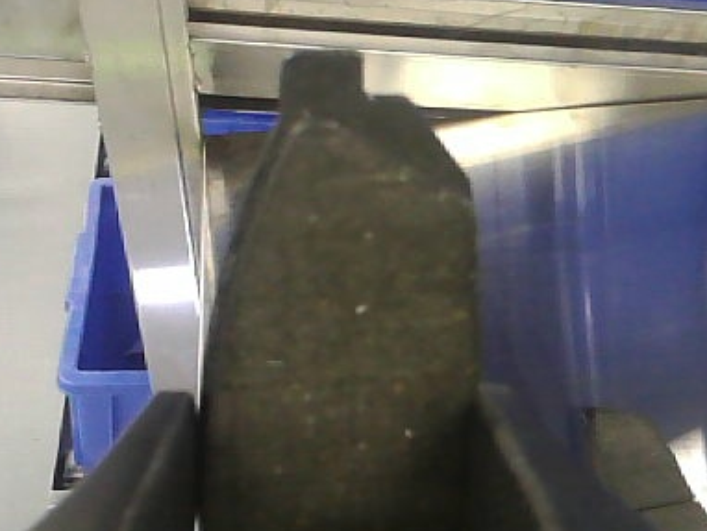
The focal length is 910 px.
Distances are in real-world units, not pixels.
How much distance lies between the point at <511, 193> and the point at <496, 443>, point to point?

approximately 47.1 centimeters

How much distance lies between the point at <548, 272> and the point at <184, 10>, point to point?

approximately 27.5 centimeters

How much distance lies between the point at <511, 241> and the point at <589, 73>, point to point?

approximately 18.6 centimeters

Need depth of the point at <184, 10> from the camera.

approximately 56.4 centimeters

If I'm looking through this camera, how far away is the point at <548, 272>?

approximately 49.7 centimeters

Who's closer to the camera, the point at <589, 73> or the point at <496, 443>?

the point at <496, 443>

